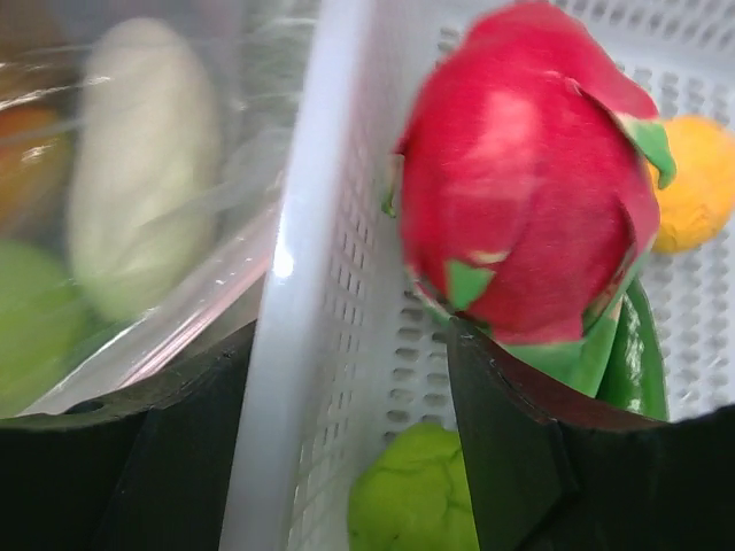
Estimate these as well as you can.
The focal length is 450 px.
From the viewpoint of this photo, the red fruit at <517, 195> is 129mm away.
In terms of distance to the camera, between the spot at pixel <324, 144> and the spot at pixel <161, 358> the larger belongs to the spot at pixel <161, 358>.
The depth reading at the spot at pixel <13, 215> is 206mm.
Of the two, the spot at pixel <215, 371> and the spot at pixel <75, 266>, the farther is the spot at pixel <75, 266>.
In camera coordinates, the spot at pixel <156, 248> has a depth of 211mm.
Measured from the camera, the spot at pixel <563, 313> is 139mm away.
